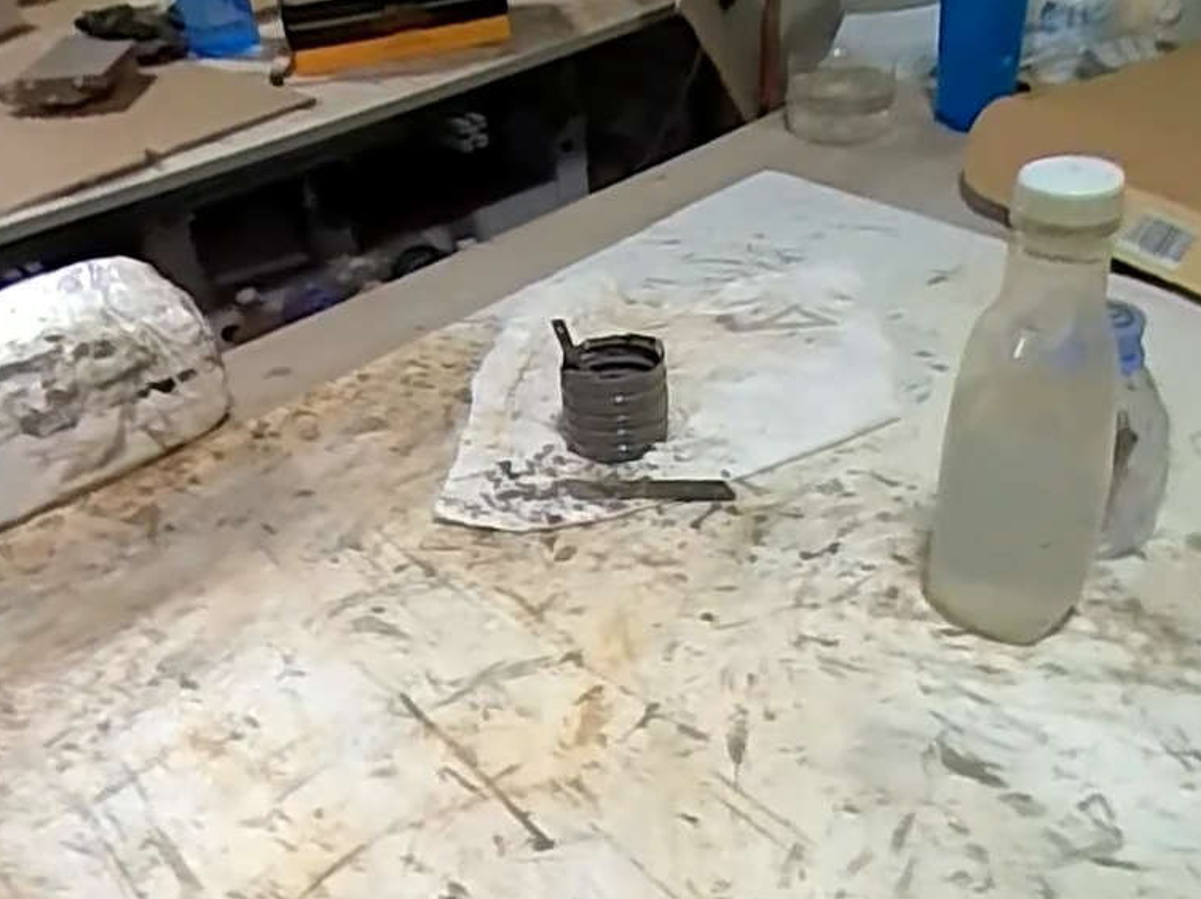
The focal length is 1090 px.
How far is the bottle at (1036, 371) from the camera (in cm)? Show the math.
Edges: (1076, 156), (999, 641)
Physical size ≈ 21.7 cm
Size in the image = √((1076 - 999)² + (641 - 156)²) = 491 px
Distance from the camera = focal length × physical size / size in the image = 1090 × 21.7 / 491 = 48.2 cm
